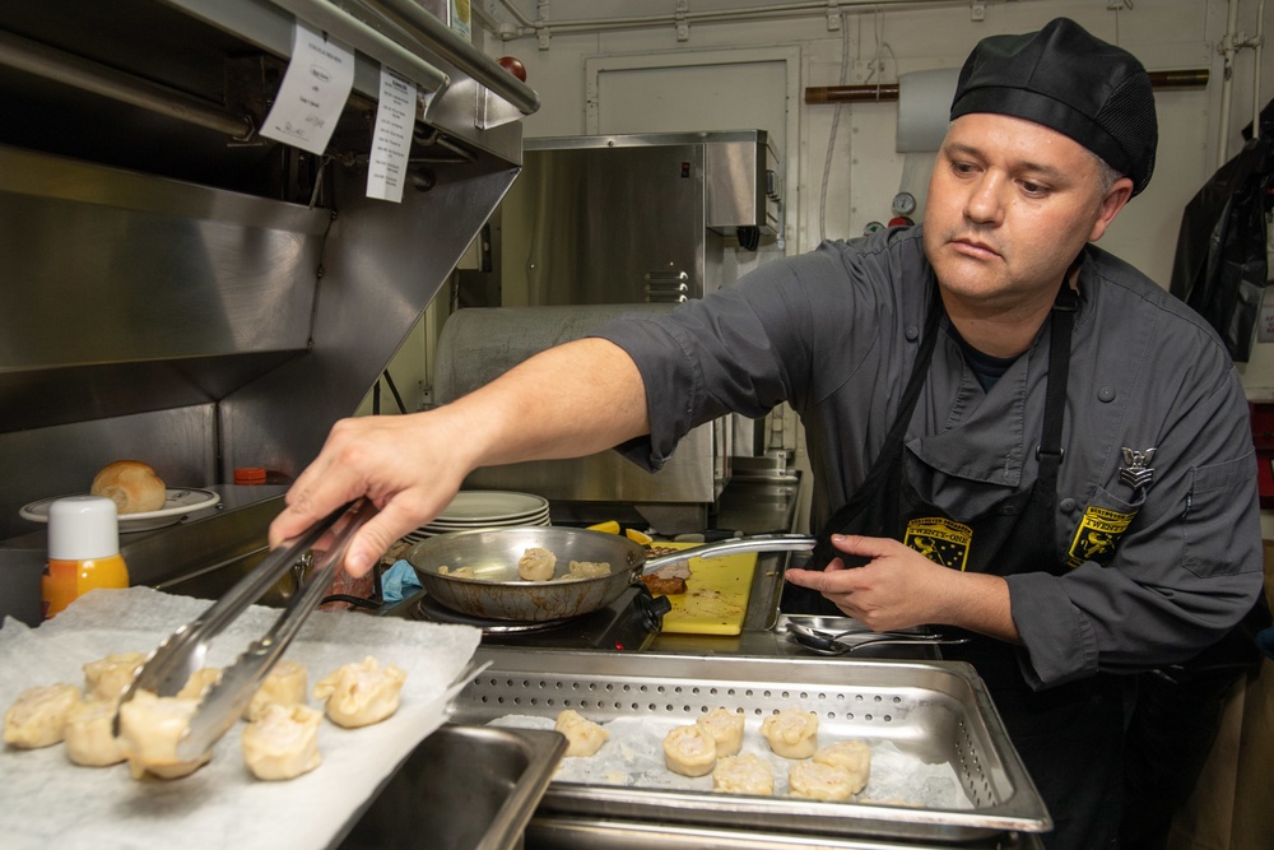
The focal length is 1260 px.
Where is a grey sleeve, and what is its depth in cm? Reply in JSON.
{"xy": [733, 348], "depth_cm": 128.9}
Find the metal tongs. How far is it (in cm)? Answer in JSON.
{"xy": [256, 653], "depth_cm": 81.3}
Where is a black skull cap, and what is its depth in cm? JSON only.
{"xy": [1066, 92], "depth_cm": 122.5}
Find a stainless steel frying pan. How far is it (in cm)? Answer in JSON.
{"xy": [556, 591], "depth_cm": 126.9}
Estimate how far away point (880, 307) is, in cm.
139.1
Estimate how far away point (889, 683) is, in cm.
112.1
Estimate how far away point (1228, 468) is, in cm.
129.6
